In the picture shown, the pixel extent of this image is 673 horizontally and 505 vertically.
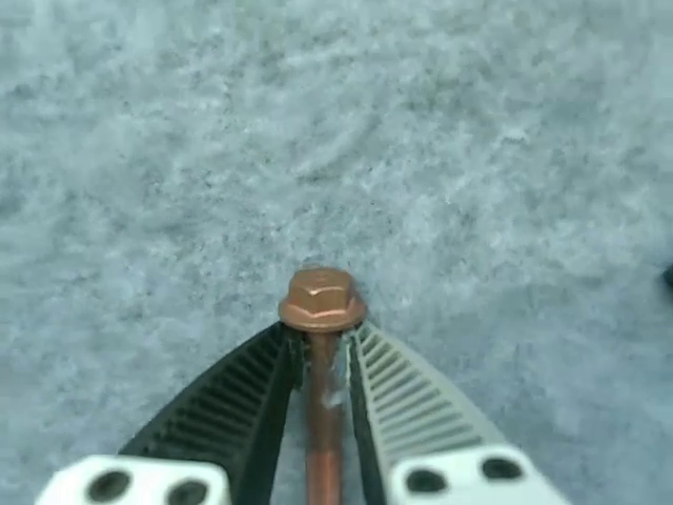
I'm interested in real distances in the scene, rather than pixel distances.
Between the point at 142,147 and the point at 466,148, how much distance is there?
7.6 cm

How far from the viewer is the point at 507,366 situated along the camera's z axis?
0.408ft

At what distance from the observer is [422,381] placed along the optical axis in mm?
98

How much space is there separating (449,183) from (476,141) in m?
0.011

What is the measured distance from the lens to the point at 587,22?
0.337 feet

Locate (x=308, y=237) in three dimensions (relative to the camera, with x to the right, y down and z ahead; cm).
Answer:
(-0.7, -0.4, 11.7)

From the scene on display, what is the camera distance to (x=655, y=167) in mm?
110

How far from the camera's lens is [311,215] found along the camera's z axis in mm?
116

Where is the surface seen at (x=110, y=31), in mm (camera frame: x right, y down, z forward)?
(-51, -50, 107)

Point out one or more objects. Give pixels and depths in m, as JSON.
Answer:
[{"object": "bolt", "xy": [323, 301], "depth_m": 0.112}]

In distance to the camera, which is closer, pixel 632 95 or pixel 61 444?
pixel 632 95

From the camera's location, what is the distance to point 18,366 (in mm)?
130

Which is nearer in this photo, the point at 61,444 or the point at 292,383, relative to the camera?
the point at 292,383

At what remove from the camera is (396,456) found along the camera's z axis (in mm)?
80

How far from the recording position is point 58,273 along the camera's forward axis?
0.122 meters

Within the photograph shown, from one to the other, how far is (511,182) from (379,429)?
6.4cm

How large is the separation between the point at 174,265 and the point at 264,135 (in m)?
0.040
